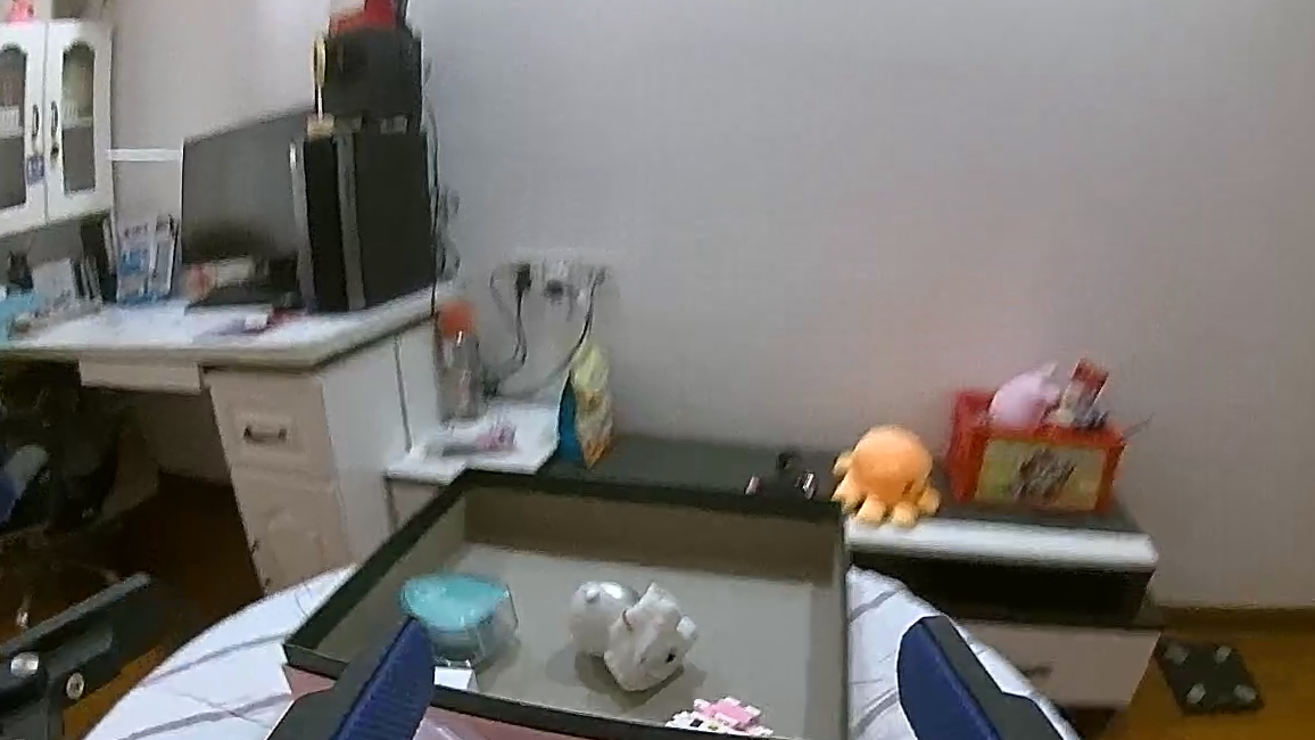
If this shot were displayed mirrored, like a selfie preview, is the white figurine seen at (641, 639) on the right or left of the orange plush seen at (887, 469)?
right
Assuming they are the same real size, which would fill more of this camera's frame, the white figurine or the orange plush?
the white figurine
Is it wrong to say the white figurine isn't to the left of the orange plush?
yes
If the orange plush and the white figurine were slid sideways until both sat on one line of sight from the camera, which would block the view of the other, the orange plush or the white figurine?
the white figurine
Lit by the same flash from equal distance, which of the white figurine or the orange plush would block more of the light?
the orange plush
